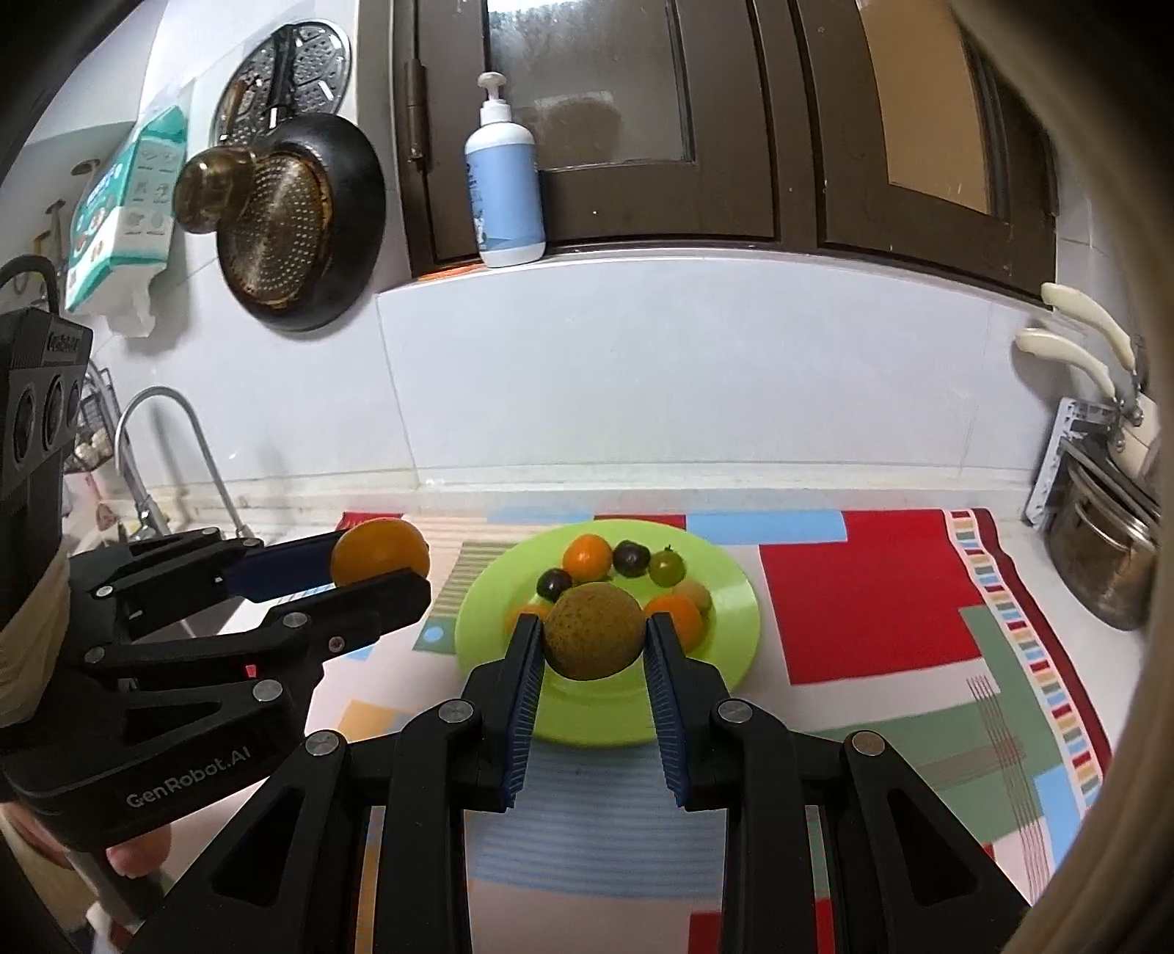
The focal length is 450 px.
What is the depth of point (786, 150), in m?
0.292
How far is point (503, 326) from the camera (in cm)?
35.8
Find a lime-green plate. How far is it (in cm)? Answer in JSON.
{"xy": [609, 710], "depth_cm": 25.4}
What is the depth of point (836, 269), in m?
0.295
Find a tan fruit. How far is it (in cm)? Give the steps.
Pixel: (593, 634)
Endpoints: (544, 631), (643, 631)
Apparent size = 643 - 544 = 99 px
Real size ≈ 2.5 cm
Distance = focal length * real size / apparent size = 450 * 2.5 / 99 = 11.4 cm
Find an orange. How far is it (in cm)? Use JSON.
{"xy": [385, 544], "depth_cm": 13.5}
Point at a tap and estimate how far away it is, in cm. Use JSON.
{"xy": [242, 528], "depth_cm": 40.7}
